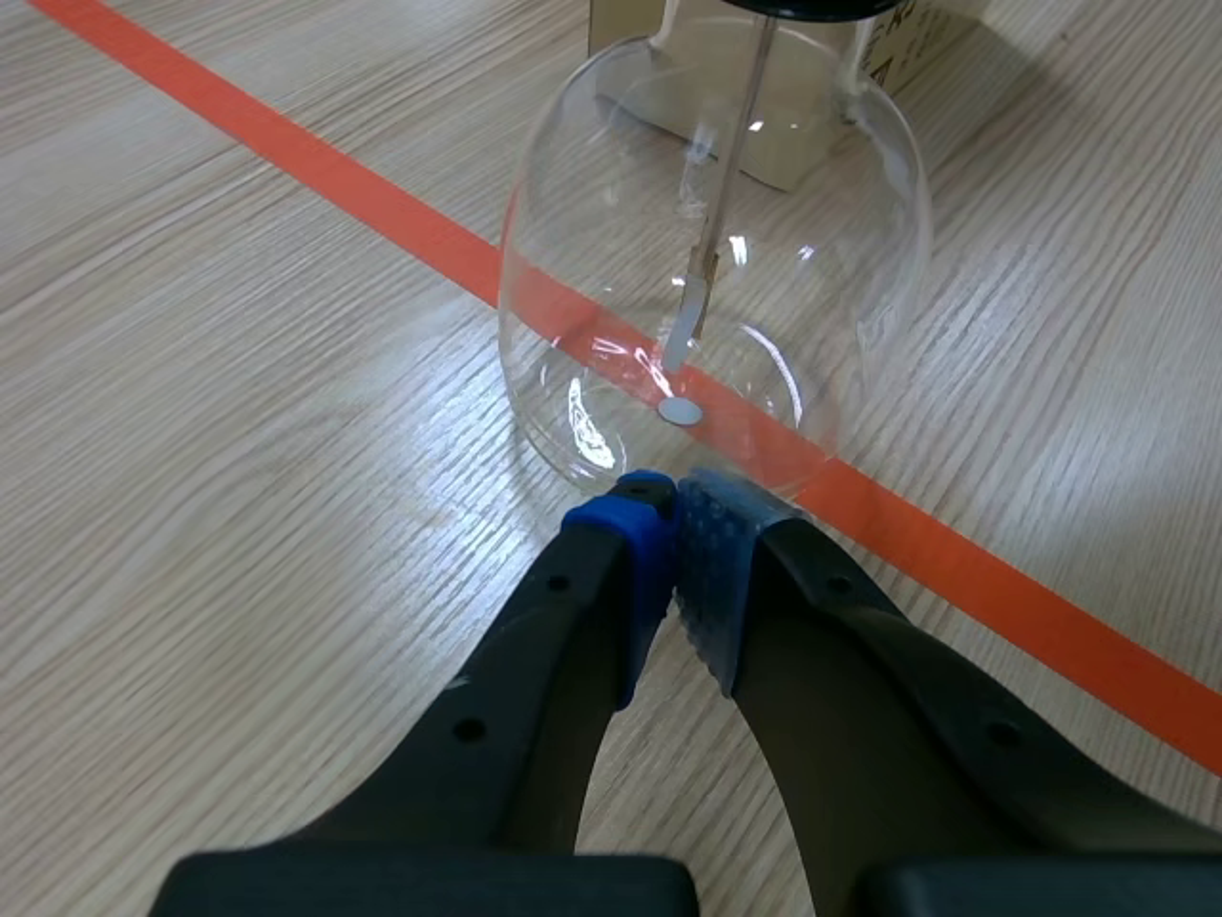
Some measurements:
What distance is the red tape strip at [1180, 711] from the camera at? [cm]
Roughly 17.7 cm from the viewpoint.
